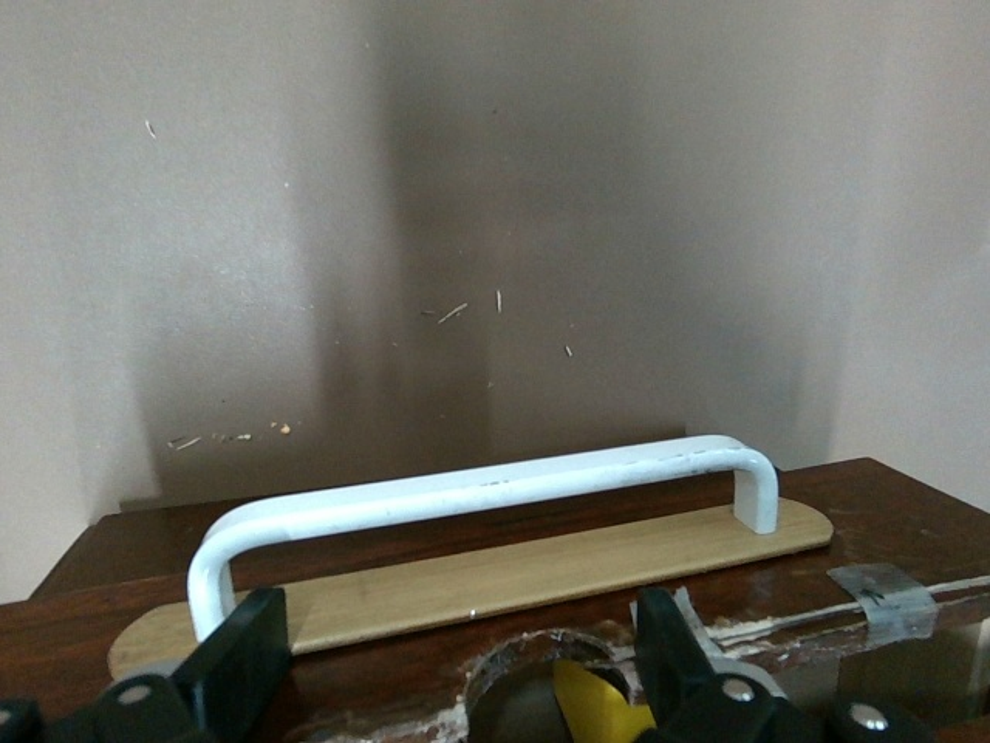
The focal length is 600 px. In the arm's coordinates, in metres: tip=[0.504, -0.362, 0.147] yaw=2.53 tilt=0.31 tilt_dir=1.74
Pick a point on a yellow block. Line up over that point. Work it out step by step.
Yellow block: at (596, 706)
Where the gripper would land: (459, 595)
Offset right in the picture ~ 0.036 m
Offset up in the picture ~ -0.036 m
Picture right, in the arm's axes = (cos(yaw), sin(yaw)) = (cos(2.53), sin(2.53)) = (-0.819, 0.574)
Picture up, in the arm's axes = (-sin(yaw), cos(yaw)) = (-0.574, -0.819)
Move = offset right * picture right + offset up * picture up = 0.036 * (-0.819, 0.574) + (-0.036) * (-0.574, -0.819) = (-0.009, 0.050) m
New position = tip + move = (0.504, -0.362) + (-0.009, 0.050) = (0.495, -0.312) m
Distance to move = sqrt((-0.009)**2 + 0.050**2) = 0.051 m
Lined up to begin with (within 0.02 m)? 0.051 >= 0.02, so no
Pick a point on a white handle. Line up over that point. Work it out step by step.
White handle: at (478, 494)
Where the gripper would land: (459, 595)
Offset right in the picture ~ 0.006 m
Offset up in the picture ~ 0.032 m
Picture right, in the arm's axes = (cos(yaw), sin(yaw)) = (cos(2.53), sin(2.53)) = (-0.819, 0.574)
Picture up, in the arm's axes = (-sin(yaw), cos(yaw)) = (-0.574, -0.819)
Move = offset right * picture right + offset up * picture up = 0.006 * (-0.819, 0.574) + 0.032 * (-0.574, -0.819) = (-0.023, -0.023) m
New position = tip + move = (0.504, -0.362) + (-0.023, -0.023) = (0.481, -0.385) m
Distance to move = sqrt((-0.023)**2 + (-0.023)**2) = 0.033 m
Lined up to begin with (within 0.02 m)? 0.033 >= 0.02, so no
